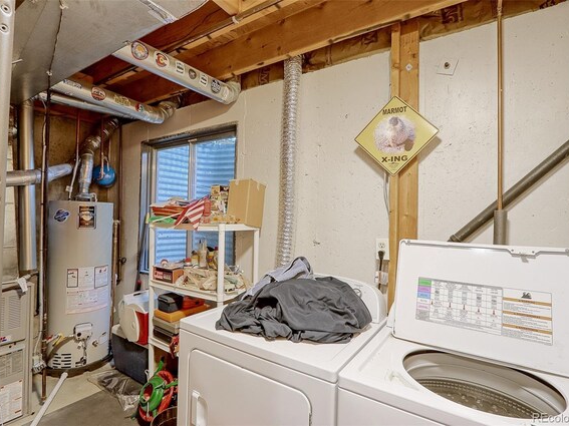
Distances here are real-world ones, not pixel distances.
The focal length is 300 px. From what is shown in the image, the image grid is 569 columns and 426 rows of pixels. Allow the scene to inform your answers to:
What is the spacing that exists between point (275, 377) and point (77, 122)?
3.25m

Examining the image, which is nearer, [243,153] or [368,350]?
[368,350]

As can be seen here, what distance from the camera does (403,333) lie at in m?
1.32

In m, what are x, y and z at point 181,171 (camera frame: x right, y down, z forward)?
(-1.04, -0.41, 2.96)

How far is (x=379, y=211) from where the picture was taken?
1761 millimetres

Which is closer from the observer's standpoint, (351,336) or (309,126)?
(351,336)

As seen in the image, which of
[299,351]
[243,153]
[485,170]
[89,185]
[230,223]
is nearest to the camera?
[299,351]

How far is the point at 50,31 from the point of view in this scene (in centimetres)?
121

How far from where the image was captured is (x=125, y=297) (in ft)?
7.94

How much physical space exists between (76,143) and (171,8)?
2.52 meters

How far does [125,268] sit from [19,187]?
1.21 meters

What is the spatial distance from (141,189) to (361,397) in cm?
287

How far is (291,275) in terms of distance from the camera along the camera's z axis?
1.59 m

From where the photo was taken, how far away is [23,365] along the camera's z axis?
6.54 ft

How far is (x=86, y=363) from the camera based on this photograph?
253 centimetres

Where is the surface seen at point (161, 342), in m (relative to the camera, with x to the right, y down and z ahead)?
(-0.85, 0.89, 2.02)

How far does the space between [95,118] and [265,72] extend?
2.14m

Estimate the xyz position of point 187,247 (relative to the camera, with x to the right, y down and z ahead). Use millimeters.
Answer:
(-907, 317, 2744)

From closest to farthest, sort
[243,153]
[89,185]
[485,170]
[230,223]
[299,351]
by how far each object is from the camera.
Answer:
[299,351], [485,170], [230,223], [243,153], [89,185]

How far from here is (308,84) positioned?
204 cm

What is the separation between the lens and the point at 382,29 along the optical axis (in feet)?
5.86

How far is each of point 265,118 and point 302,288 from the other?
1364 mm

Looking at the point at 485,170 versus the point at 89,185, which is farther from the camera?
the point at 89,185
